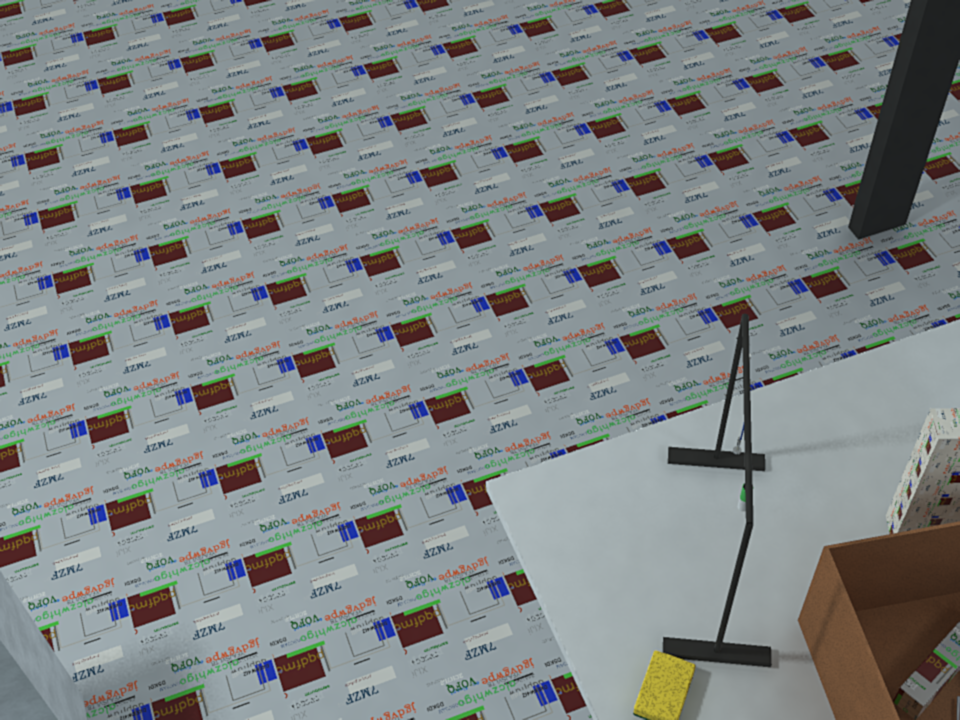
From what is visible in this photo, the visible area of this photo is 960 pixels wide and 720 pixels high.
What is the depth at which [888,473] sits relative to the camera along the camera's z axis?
2063 millimetres

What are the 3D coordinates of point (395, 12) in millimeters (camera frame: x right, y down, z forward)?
(-295, -1213, 4363)

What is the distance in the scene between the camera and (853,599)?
1.870 metres

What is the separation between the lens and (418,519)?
10.033 ft

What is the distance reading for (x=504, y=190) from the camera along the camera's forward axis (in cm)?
378.0

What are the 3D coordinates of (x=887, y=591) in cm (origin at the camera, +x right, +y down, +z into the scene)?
(61.0, 34.7, 187.0)

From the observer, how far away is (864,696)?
1.668 m

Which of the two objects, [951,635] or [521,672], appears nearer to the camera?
[951,635]

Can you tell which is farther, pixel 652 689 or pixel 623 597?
pixel 623 597

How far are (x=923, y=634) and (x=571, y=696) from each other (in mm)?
1049

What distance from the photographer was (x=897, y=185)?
136.77 inches

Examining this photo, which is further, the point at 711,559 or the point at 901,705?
the point at 711,559

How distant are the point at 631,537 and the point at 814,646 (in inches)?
12.90

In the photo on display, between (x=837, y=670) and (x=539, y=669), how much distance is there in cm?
113.5

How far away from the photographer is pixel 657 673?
71.97 inches

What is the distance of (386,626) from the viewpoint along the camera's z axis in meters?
2.879

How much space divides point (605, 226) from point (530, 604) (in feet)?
4.116
